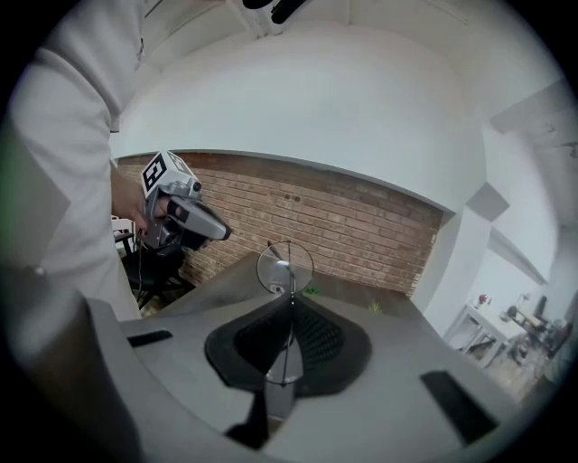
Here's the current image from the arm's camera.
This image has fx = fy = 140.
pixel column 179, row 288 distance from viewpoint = 1179 millimetres
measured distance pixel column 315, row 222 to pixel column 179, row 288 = 1587 millimetres
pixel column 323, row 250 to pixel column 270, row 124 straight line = 886 millimetres
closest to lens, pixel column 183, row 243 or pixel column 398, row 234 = Pixel column 183, row 243
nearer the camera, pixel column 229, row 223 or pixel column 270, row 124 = Pixel column 270, row 124
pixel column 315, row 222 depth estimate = 887 millimetres
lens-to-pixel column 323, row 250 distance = 896 millimetres
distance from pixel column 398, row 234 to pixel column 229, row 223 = 1242 millimetres
